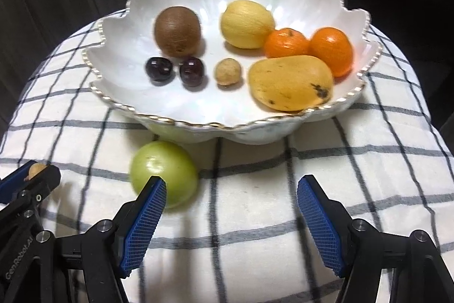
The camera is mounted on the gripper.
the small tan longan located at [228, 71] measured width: 2.5 centimeters
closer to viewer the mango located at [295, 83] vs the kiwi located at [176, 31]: The mango
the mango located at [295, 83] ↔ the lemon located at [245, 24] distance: 9.2 centimeters
